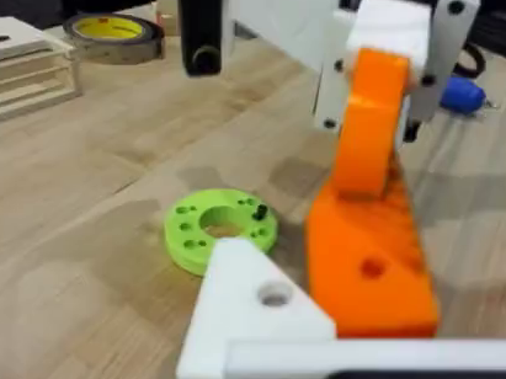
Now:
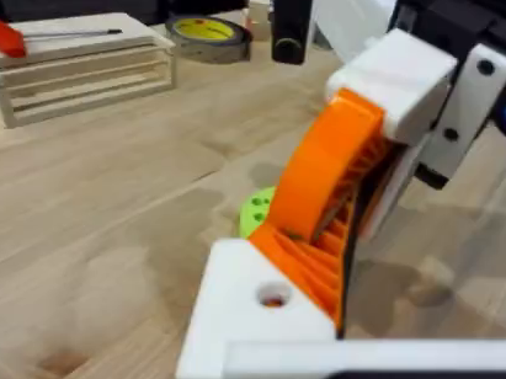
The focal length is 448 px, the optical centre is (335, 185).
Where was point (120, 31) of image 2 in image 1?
[7, 38]
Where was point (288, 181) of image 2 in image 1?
moved
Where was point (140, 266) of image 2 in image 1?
[57, 297]
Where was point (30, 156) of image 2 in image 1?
out of view
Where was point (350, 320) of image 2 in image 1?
hidden
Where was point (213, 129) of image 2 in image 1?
[129, 136]
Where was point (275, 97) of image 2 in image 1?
[195, 95]
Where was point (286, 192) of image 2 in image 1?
moved
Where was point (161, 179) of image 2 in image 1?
[74, 197]
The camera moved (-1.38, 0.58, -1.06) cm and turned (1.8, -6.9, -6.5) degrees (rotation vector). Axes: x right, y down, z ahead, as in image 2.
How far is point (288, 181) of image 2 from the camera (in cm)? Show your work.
Match in image 1: it moved, so can't triangulate
Depth by eye ≈ 14.0 cm
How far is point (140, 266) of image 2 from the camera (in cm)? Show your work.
Match in image 1: (57, 297)
Lens distortion: small
Without the rotation = (57, 297) rotated by (-1.8, 6.9, 6.5) degrees = (114, 277)
Shift in x = 114 − 140 = -26 px
Pixels from centre = 114 − 335 = -221 px
Depth = (focal length × move right − pixels from centre × move ahead) / shift = (448 × (-1.38) − (-221) × (-1.06)) / (-26) = (-618.24 − 234.26) / (-26) = -852.5 / (-26) = 32.8 cm
